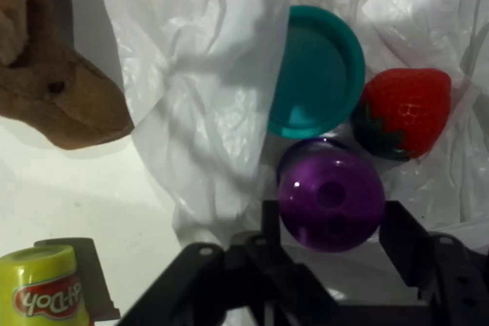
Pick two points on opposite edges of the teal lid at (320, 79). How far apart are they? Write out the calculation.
Actual size ≈ 4.7 cm
Endpoints: (309, 137), (333, 14)
Apparent size = √((333 - 309)² + (137 - 14)²) = 125 px
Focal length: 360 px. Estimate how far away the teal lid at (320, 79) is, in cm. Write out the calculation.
Depth = focal length · actual size / apparent size = 360 · 4.7 / 125 = 13.5 cm
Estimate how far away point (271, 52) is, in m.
0.126
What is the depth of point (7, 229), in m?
0.223
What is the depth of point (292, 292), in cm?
9.1
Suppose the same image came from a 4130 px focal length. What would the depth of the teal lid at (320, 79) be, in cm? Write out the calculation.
Depth = focal length · actual size / apparent size = 4130 · 4.7 / 125 = 155.3 cm
